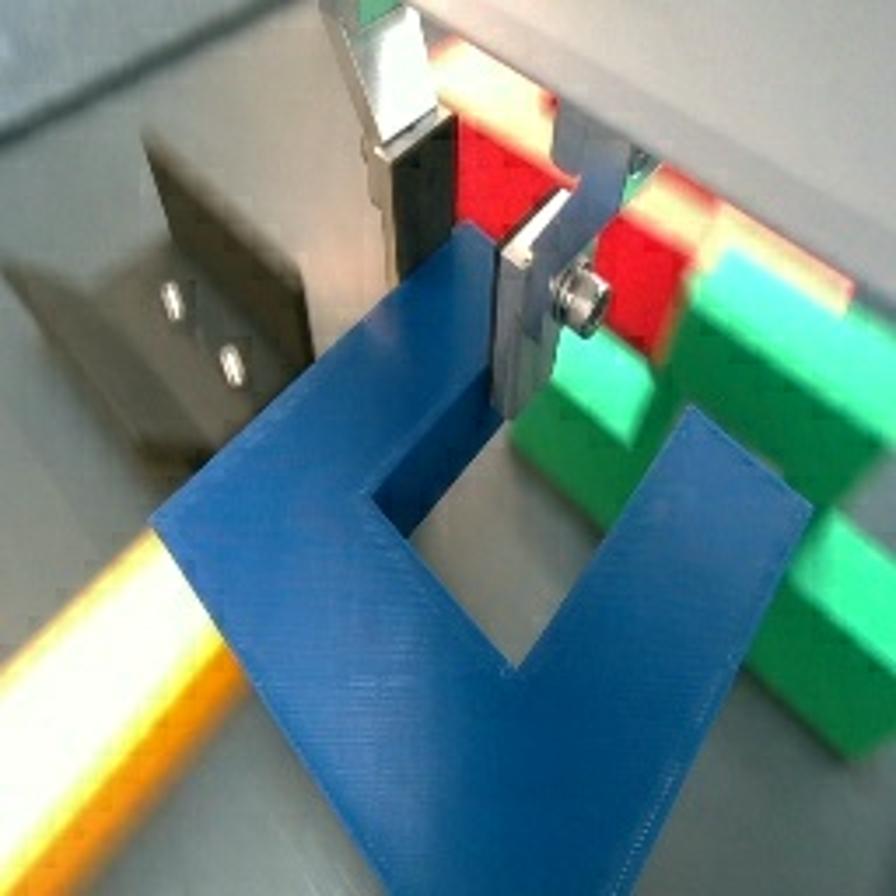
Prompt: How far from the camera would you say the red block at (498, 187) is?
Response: Looks like 299 millimeters.

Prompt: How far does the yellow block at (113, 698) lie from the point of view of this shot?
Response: Depth: 164 millimeters.

